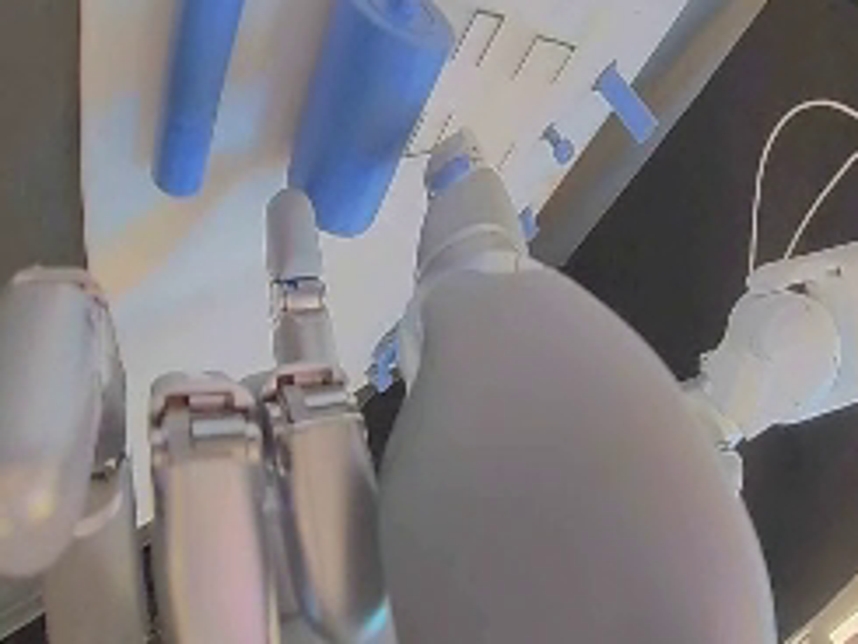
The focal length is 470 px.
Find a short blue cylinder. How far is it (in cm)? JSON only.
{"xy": [386, 43], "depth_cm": 10.1}
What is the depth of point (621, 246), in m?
0.823
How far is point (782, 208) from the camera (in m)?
0.600
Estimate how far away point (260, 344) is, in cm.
23.6
